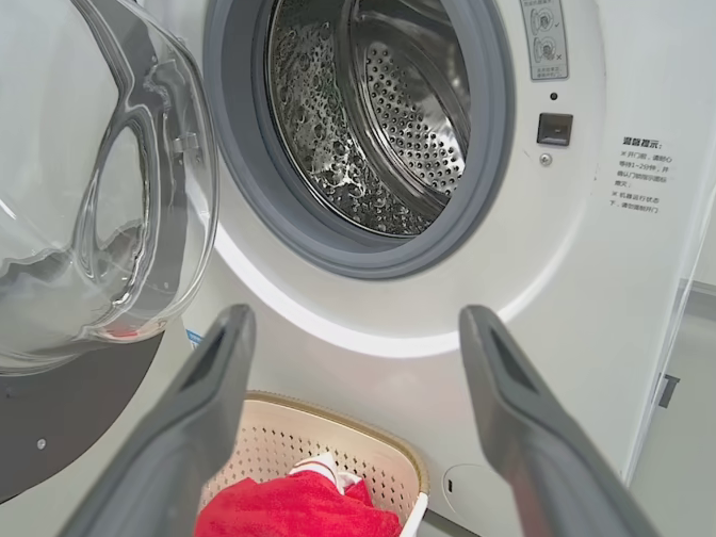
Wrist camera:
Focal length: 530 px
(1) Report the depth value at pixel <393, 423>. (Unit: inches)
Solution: 20.5 inches
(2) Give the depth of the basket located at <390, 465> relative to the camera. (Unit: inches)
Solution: 19.6 inches
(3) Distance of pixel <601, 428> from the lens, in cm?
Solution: 39.4 centimeters
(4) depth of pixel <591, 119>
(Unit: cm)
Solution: 33.3 centimeters
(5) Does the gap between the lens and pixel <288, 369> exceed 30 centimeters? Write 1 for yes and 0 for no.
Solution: 1
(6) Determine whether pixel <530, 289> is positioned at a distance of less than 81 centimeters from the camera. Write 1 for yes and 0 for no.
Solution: 1
